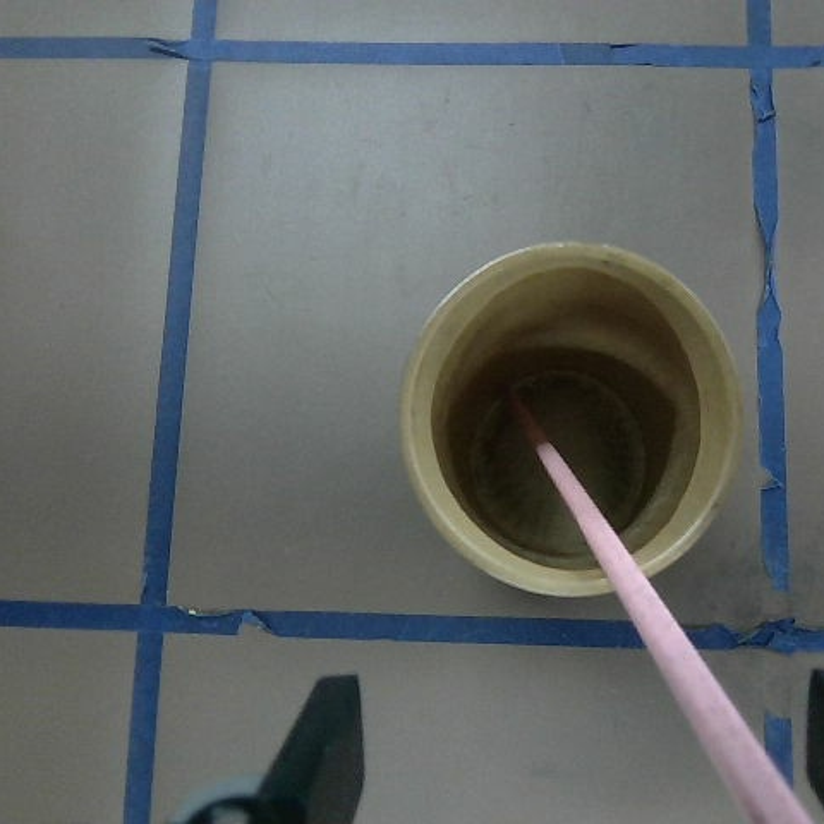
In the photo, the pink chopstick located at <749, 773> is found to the right of the gripper.
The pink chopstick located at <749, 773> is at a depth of 11.7 cm.
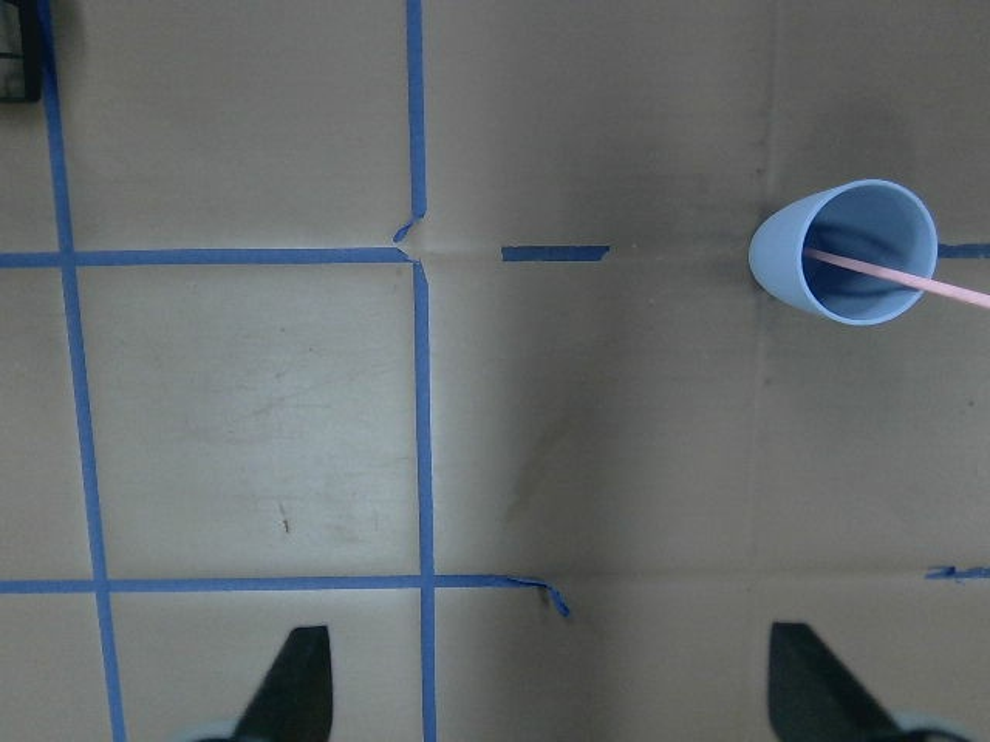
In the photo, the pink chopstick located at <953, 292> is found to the right of the gripper.
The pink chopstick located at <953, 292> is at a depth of 38.2 cm.
